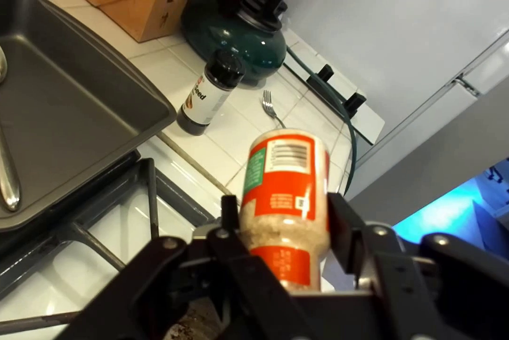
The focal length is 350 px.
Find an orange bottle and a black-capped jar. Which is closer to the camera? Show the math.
Orange bottle: pixel (286, 212), depth: about 13.9 cm
Black-capped jar: pixel (209, 94), depth: about 42.0 cm
Compare the depths: 13.9 < 42.0
Answer: orange bottle
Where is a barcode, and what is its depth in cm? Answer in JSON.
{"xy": [289, 156], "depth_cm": 15.7}
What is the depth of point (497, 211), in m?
3.143
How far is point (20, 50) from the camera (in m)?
0.373
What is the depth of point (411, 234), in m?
2.311
